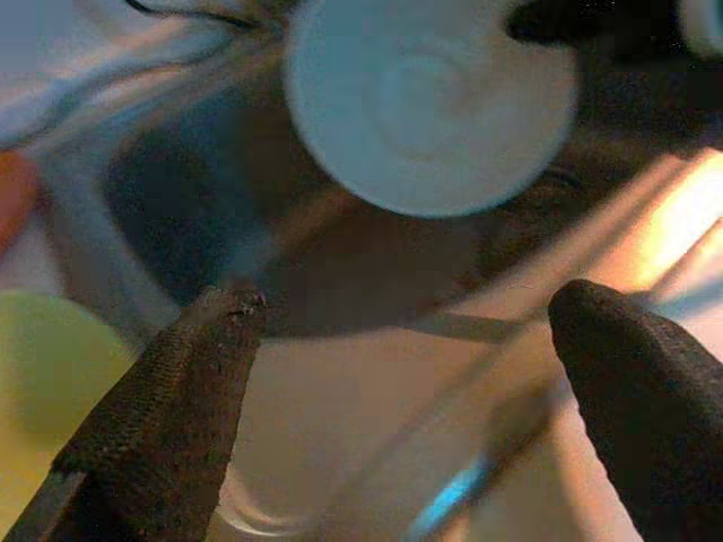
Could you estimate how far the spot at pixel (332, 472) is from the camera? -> Estimated at 125mm.
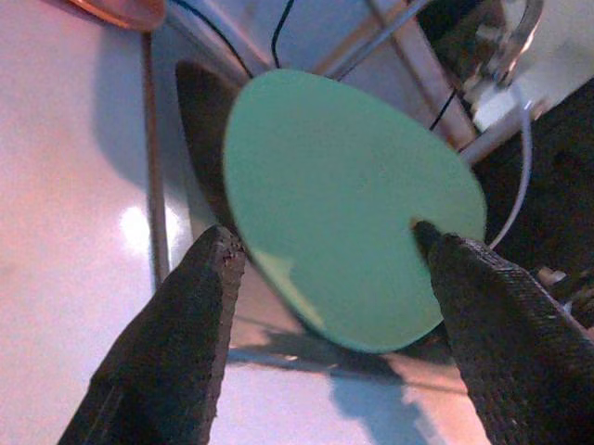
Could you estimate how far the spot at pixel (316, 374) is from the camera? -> Estimated at 226mm.
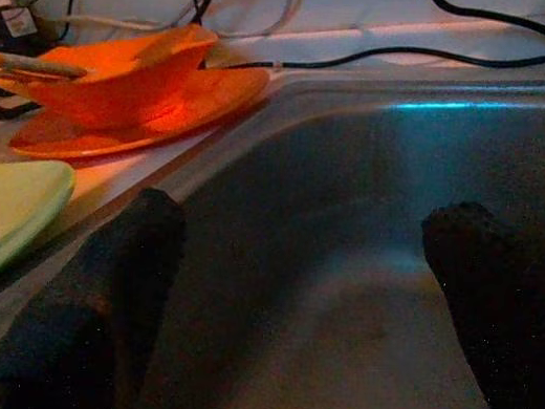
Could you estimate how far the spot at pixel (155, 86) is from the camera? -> Estimated at 321mm.
